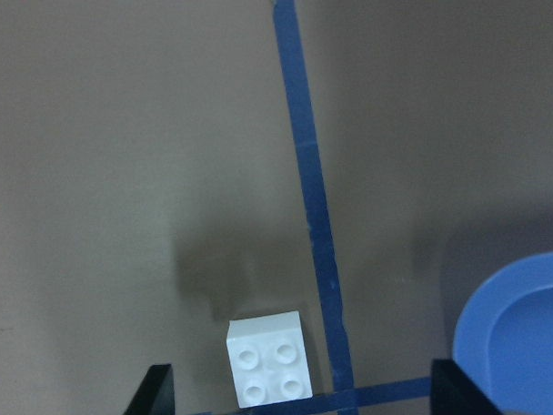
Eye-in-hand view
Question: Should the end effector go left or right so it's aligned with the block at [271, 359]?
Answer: The answer is left.

